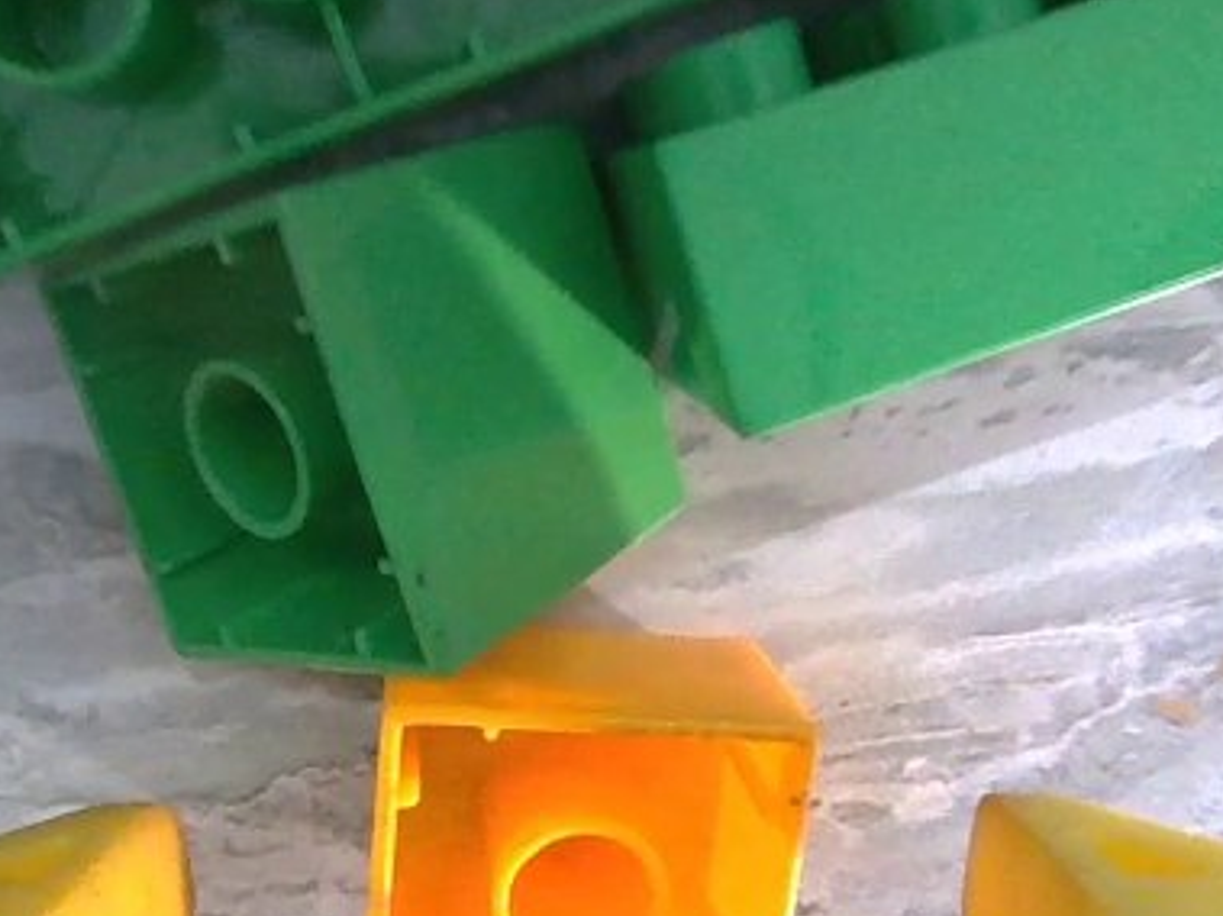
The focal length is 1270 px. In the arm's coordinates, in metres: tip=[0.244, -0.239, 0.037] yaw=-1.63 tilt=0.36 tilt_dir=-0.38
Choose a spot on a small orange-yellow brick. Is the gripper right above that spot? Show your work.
Small orange-yellow brick: pixel (579, 914)
Going straight down, the gripper lands at: (570, 864)
Gap right in the picture ~ 0.001 m
Gap up in the picture ~ -0.005 m
Picture right, in the arm's axes = (cos(yaw), sin(yaw)) = (cos(-1.63), sin(-1.63)) = (-0.059, -0.998)
Picture up, in the arm's axes = (-sin(yaw), cos(yaw)) = (0.998, -0.059)
Move = gap right * picture right + gap up * picture up = 0.001 * (-0.059, -0.998) + (-0.005) * (0.998, -0.059) = (-0.005, -0.001) m
New position = tip + move = (0.244, -0.239) + (-0.005, -0.001) = (0.239, -0.240) m
Length of the move = sqrt((-0.005)**2 + (-0.001)**2) = 0.005 m
Lined up (within 0.02 m)? 0.005 < 0.02, so yes
